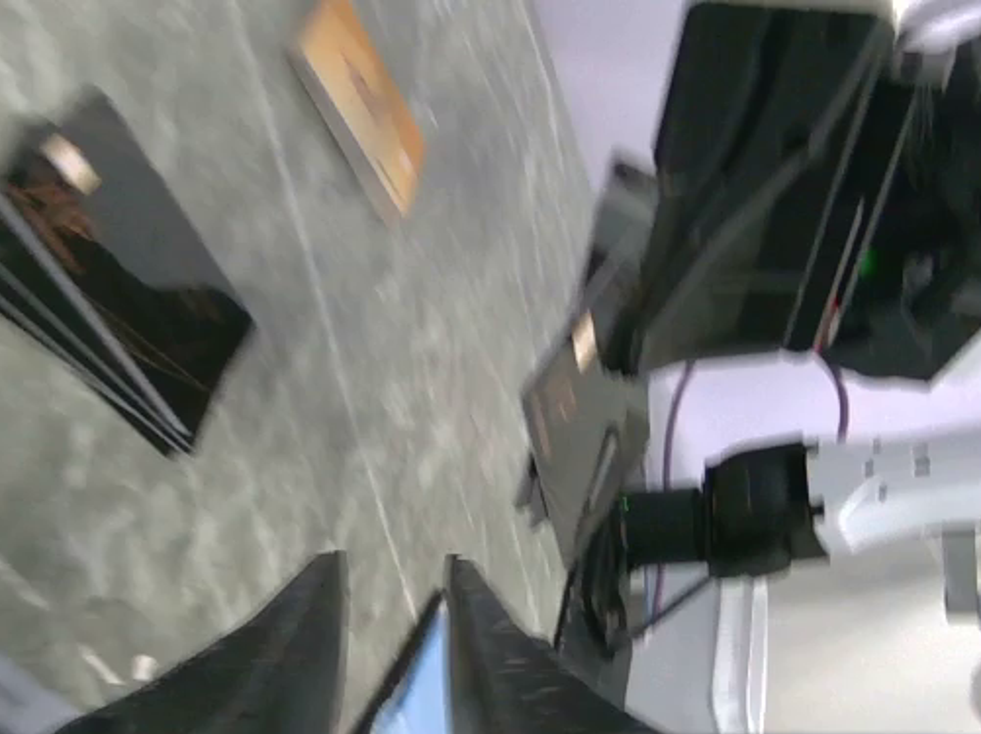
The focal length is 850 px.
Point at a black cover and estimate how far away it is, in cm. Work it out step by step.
Pixel: (87, 263)
Edges: (4, 166), (232, 357)
Span in the image = sqrt((232 - 4)^2 + (357 - 166)^2) = 297 px
Physical span ≈ 8.5 cm
Depth = focal length * physical span / span in the image = 850 * 8.5 / 297 = 24.3 cm
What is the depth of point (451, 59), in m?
0.475
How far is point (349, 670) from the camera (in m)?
0.323
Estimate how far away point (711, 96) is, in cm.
24.6
